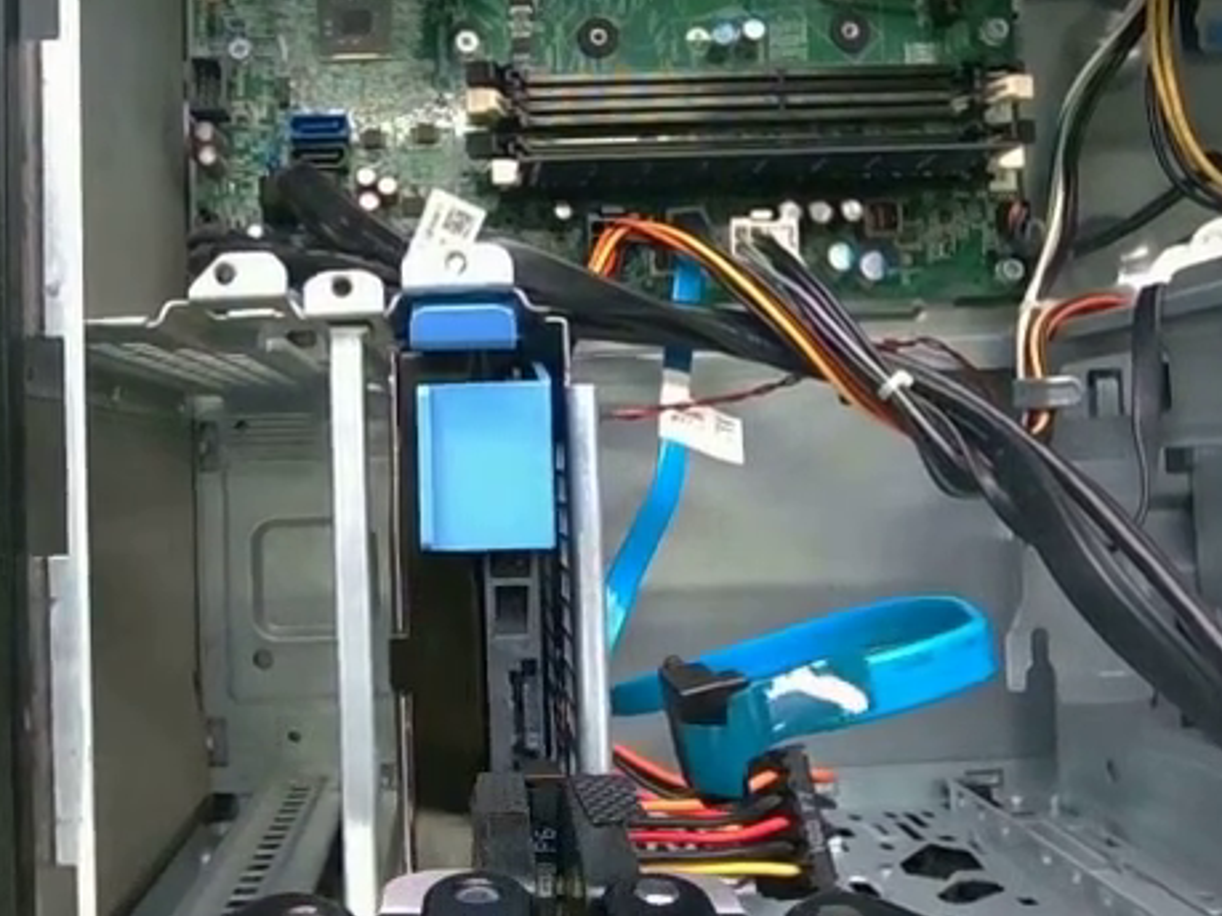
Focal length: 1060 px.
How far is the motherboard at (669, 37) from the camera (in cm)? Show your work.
True size ≈ 24.2 cm
Endpoints: (193, 37), (1015, 37)
Apparent size = 1015 - 193 = 822 px
Distance from the camera = focal length * true size / apparent size = 1060 * 24.2 / 822 = 31.2 cm
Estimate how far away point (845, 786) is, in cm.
31.7
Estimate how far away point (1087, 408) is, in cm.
27.4
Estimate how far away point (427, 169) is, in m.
0.308
